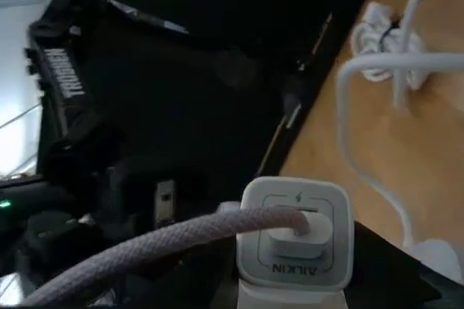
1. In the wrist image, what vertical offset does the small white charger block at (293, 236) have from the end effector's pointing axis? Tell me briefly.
0.6 inches up.
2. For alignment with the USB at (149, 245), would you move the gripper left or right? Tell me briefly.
Left, I think.
